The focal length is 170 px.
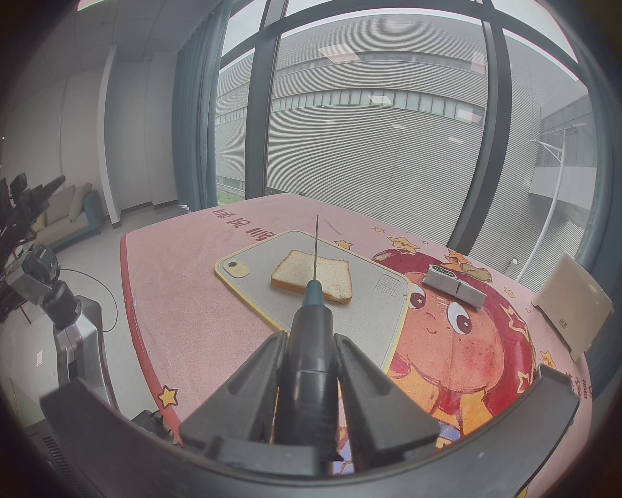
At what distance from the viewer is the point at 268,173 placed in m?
1.36

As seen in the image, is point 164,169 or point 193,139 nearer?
point 193,139

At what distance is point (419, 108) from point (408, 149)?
0.738ft

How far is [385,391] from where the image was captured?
0.145 feet

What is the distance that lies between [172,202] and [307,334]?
366.9 centimetres

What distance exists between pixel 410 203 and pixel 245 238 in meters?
0.84

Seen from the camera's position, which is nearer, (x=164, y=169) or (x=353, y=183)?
(x=353, y=183)

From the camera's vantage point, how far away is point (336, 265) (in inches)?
10.07

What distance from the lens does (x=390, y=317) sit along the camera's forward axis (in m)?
0.19

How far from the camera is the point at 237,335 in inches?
6.06

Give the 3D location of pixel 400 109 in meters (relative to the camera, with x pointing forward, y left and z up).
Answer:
(0.639, -0.456, 0.703)

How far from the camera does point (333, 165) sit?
0.99m

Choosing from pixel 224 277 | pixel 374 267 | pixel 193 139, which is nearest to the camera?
pixel 224 277

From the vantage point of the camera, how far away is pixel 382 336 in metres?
0.17

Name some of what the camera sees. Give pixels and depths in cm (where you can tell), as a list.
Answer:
- white toaster (572, 304)
- grey cutting board (382, 321): 18.5 cm
- small grey knife stand (454, 285): 22.9 cm

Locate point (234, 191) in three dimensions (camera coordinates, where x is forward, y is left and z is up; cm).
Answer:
(171.1, 83.2, 62.7)

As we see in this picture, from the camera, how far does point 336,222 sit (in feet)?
1.50

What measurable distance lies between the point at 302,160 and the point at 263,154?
1.327ft
